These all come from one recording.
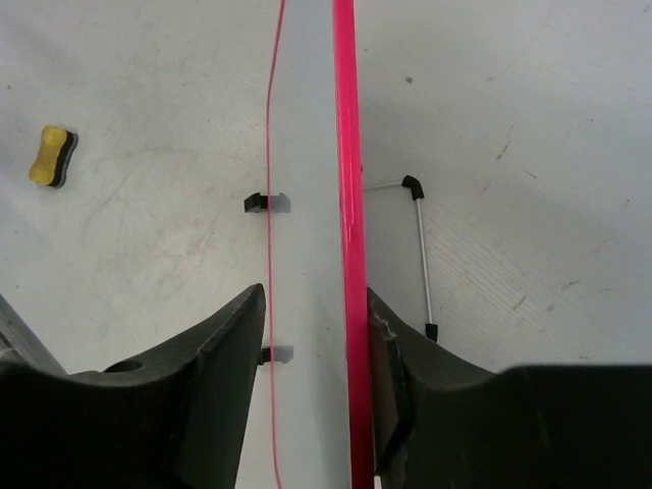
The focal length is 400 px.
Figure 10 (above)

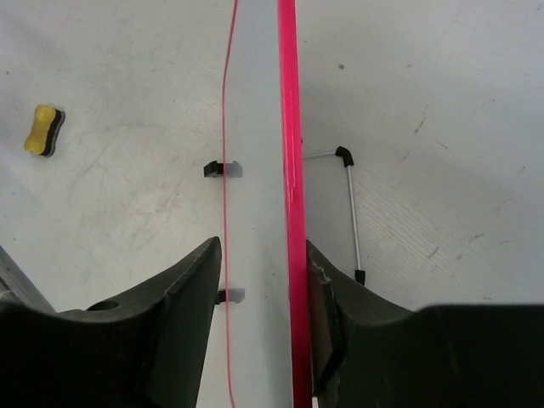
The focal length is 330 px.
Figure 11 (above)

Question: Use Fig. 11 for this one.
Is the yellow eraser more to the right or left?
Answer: left

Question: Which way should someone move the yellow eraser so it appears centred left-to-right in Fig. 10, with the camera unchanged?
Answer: right

